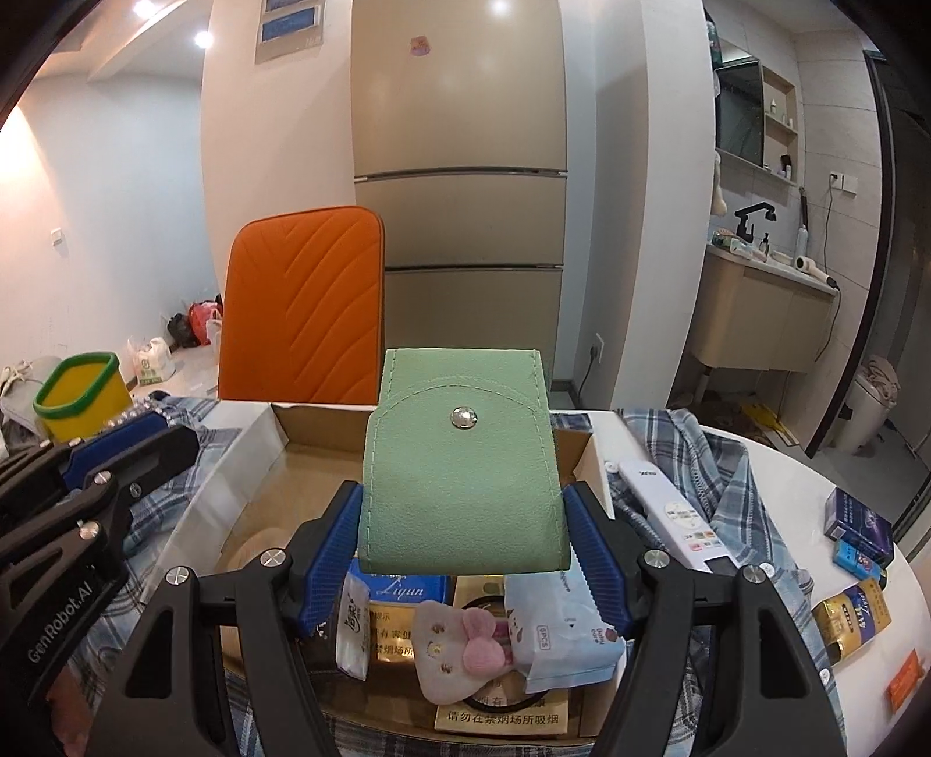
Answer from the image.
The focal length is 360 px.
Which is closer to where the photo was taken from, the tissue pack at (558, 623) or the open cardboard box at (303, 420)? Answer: The tissue pack.
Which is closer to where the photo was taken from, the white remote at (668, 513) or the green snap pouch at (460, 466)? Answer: The green snap pouch.
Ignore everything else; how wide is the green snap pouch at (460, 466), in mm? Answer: 70mm.
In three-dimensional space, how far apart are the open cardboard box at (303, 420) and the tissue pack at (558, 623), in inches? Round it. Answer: 9in.
